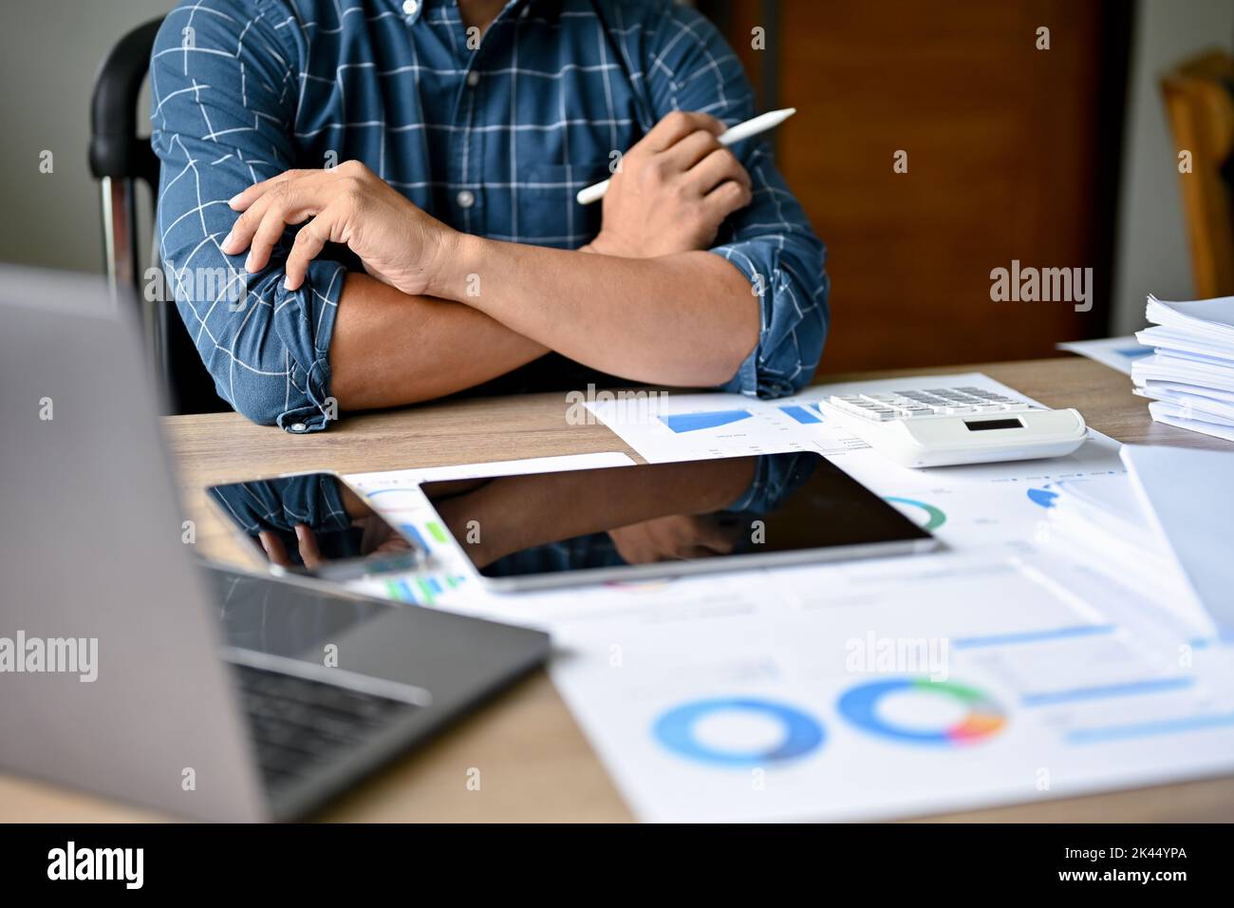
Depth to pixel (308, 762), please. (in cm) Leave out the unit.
68.6

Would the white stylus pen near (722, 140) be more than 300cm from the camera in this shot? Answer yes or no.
No

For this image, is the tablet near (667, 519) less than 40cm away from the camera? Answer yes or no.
No

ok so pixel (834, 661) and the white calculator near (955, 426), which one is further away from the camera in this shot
white calculator near (955, 426)

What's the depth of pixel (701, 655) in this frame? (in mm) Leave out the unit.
763

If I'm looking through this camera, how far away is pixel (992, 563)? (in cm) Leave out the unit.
84.5

